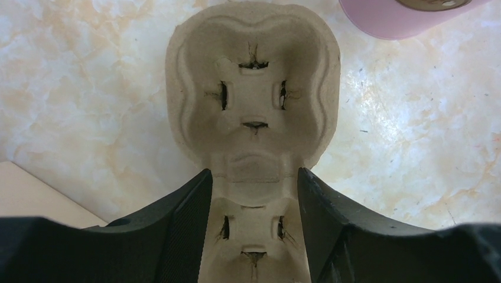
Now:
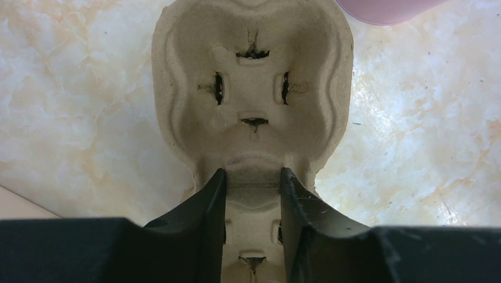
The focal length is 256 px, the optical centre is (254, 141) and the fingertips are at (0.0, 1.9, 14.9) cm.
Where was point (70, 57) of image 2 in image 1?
[102, 60]
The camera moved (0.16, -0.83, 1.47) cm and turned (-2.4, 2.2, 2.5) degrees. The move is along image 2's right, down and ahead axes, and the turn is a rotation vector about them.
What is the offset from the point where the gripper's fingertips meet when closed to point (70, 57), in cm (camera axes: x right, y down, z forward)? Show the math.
Same point in image 1: (102, 60)
Lens distortion: small, but the parallax is too slight for a reliable depth
Estimated depth ~ 21.4 cm
Right of the camera ~ -15.7 cm
Down from the camera ~ -7.1 cm
Offset = (right, down, depth) - fingertips = (-15.7, -7.1, 21.4) - (0.0, 1.9, 14.9) = (-15.7, -9.0, 6.5) cm
Between the fingers? no
